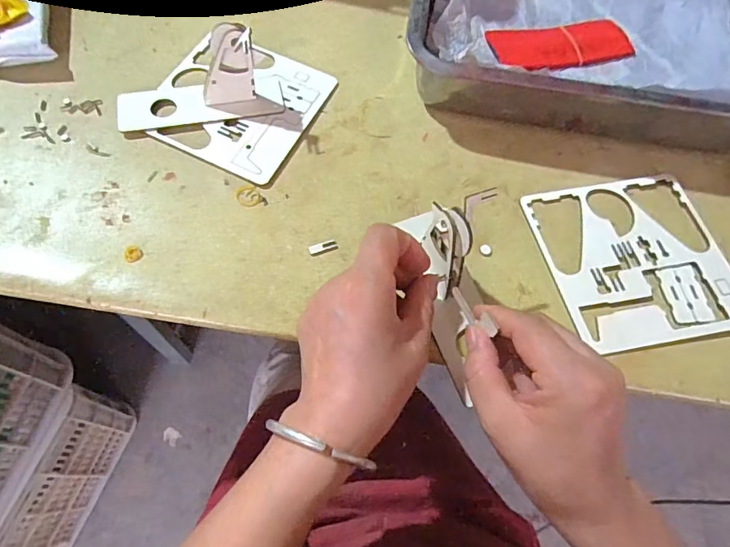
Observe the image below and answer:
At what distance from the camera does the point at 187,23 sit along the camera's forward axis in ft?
1.523

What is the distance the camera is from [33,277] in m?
0.327

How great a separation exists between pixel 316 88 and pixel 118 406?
2.822ft

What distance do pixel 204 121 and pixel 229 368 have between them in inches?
28.76

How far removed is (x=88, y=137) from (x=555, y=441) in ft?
1.399

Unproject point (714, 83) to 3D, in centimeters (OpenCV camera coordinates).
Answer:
(33.1, -18.2, 48.1)

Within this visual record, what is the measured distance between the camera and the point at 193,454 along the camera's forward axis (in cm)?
97.5

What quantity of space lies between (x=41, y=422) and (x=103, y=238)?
1.605 ft

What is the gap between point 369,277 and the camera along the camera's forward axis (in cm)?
26.5

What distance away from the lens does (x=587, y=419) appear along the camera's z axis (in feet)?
0.849

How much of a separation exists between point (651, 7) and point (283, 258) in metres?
0.491

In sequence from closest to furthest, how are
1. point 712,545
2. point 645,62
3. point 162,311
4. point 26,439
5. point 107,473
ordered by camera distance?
point 162,311 < point 645,62 < point 26,439 < point 107,473 < point 712,545

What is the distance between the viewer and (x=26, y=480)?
2.132 ft

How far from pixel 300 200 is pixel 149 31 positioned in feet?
0.829

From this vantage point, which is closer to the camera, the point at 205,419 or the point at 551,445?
the point at 551,445

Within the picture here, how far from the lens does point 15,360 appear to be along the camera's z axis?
0.566m

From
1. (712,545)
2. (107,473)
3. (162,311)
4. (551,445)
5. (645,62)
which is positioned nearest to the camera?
(551,445)

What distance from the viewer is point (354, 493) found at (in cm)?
45.7

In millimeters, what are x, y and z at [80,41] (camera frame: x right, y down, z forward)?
(-282, -230, 438)

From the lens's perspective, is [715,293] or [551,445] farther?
[715,293]

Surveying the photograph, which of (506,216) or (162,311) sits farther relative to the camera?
(506,216)

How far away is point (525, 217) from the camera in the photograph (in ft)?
1.336

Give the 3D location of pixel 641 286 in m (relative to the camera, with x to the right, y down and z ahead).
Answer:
(0.213, 0.010, 0.387)
